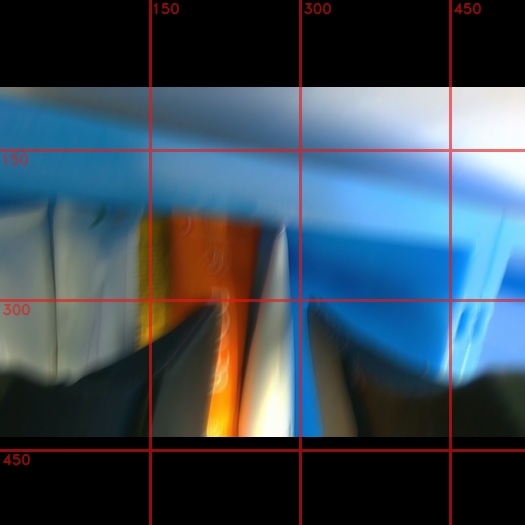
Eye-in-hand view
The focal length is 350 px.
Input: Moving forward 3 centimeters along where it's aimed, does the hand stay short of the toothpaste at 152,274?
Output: No
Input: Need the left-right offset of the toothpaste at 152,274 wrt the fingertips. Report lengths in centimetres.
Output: It's 4.8 centimeters to the left.
